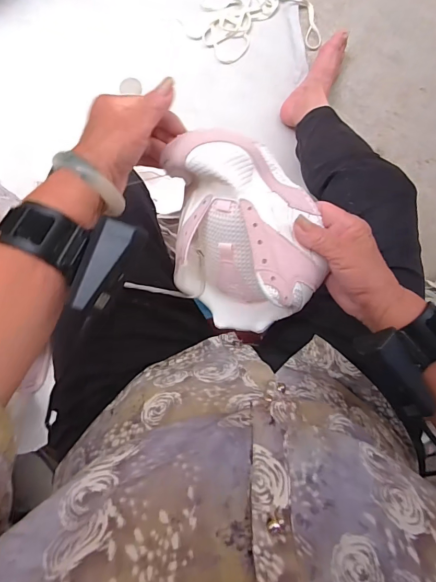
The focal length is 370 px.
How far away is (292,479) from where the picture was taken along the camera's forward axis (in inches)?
8.38

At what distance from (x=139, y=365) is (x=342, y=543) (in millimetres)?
235

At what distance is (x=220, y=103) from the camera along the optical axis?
75.5 centimetres

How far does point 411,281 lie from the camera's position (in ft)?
1.380

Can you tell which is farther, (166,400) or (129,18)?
(129,18)

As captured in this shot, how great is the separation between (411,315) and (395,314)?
1.3 centimetres

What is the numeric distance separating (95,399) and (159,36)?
0.736 metres

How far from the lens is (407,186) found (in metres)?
0.437

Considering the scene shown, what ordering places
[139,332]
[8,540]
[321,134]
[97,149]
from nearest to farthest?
[8,540] < [97,149] < [139,332] < [321,134]

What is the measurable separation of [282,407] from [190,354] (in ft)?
0.550

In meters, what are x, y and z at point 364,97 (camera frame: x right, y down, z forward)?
(0.323, -0.427, 0.743)

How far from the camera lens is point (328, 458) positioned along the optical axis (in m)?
0.228

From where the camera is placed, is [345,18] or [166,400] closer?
[166,400]

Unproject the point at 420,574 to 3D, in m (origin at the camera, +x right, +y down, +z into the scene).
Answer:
(0.100, 0.136, 0.192)

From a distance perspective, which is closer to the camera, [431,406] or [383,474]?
[383,474]

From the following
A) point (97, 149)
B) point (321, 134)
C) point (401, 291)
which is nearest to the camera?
point (97, 149)

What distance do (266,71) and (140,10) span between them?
0.295 metres

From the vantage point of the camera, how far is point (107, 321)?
367mm

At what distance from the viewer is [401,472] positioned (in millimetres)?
236

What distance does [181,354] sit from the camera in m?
0.396

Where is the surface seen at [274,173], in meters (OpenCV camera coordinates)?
(0.055, -0.112, 0.337)

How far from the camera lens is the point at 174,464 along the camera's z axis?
0.207 m

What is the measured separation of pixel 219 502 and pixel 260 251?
0.186 m
